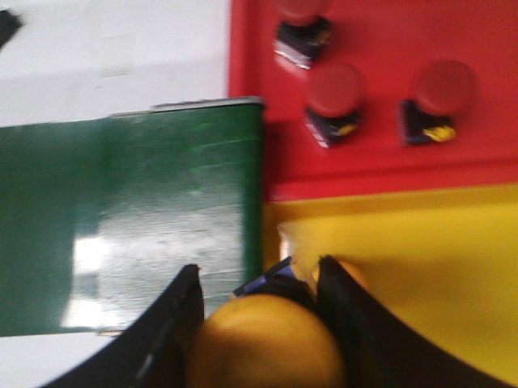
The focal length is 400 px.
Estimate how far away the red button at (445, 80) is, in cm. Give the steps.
True size: about 3.4 cm
Opposite edges: (445, 60), (445, 115)
Apparent size = 115 - 60 = 55 px
Depth = focal length * true size / apparent size = 400 * 3.4 / 55 = 24.7 cm
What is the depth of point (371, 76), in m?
0.338
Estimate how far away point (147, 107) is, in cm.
36.3
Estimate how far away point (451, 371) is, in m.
0.063
